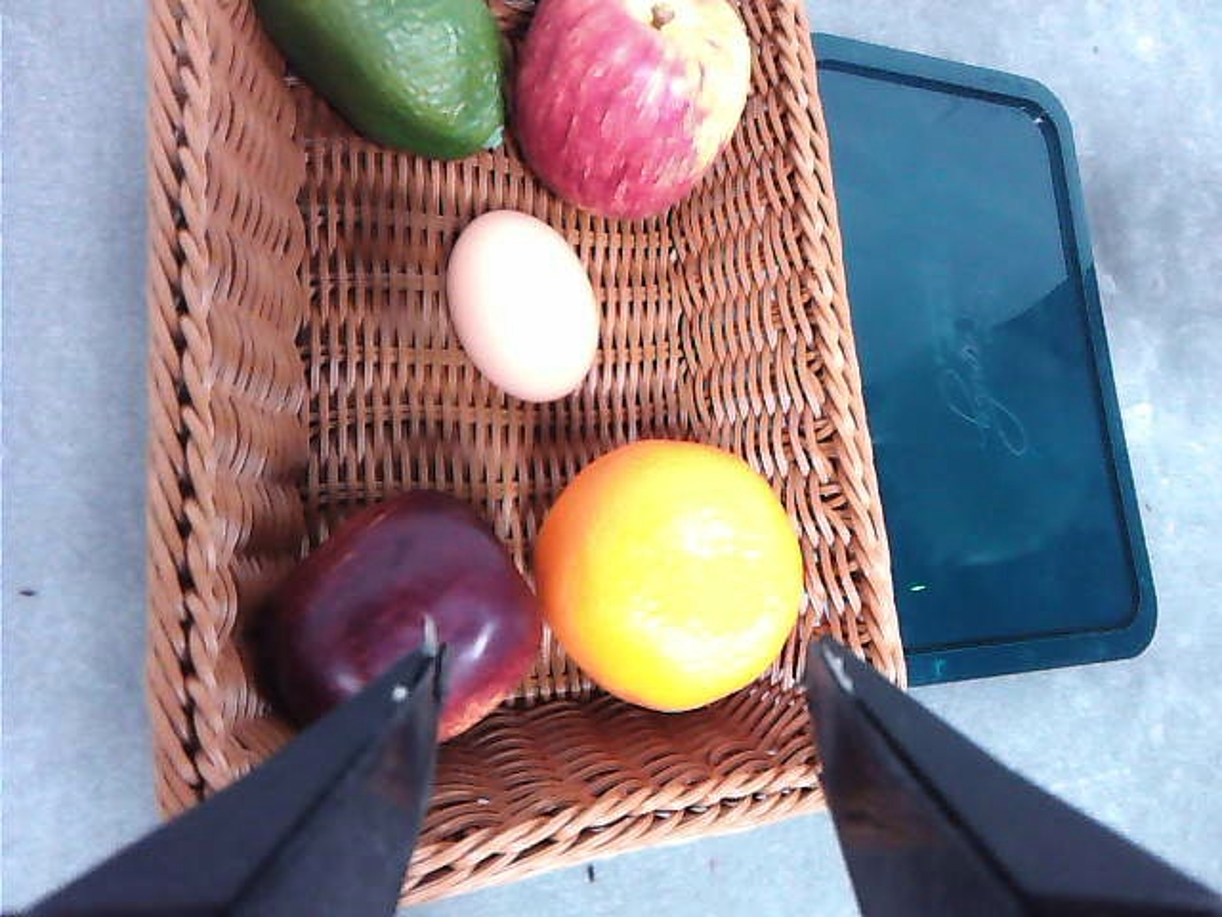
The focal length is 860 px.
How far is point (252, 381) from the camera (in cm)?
22.7
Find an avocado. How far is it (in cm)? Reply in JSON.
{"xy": [409, 67], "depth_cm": 24.6}
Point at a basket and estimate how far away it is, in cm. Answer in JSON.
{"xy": [316, 390], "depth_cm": 26.3}
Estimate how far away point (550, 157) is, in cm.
27.2
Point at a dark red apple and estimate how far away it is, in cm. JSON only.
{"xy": [413, 558], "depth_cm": 20.6}
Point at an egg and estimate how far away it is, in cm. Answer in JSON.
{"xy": [524, 310], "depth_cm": 25.1}
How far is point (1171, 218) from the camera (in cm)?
45.6
